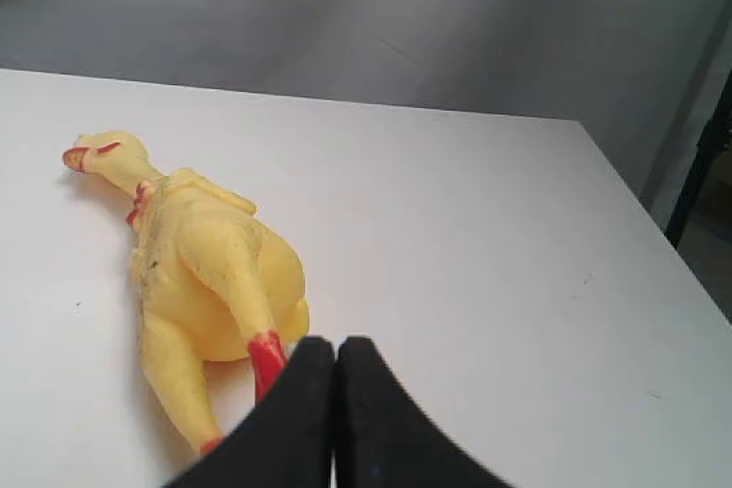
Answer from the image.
> How much farther forward along the tool axis is the rubber chicken at pixel (204,275) than the fingertips? Reply in plain English.
Approximately 7.3 inches.
> The rubber chicken at pixel (204,275) is on the left or the right of the end effector? Reply in plain English.
From what I can see, left.
